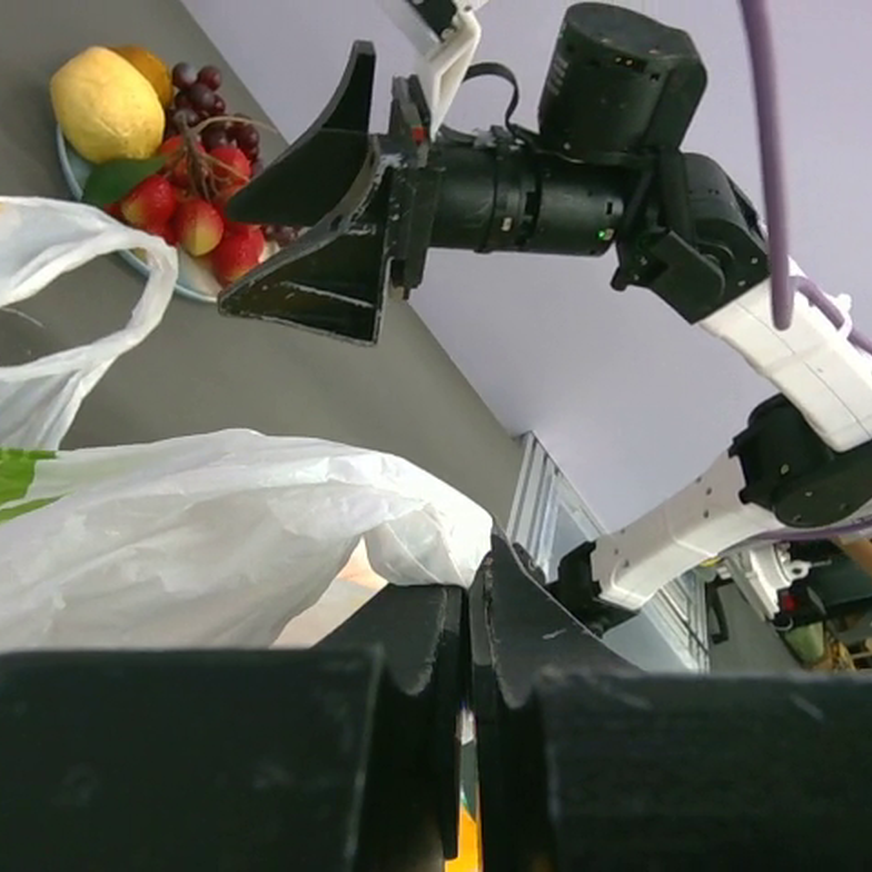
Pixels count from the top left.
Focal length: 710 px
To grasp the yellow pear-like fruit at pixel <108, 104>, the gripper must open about 7.5 centimetres.
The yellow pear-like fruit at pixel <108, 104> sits 49.6 centimetres from the camera.
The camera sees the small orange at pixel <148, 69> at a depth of 56.7 centimetres.
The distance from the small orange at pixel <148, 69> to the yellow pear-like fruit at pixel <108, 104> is 9.3 centimetres.
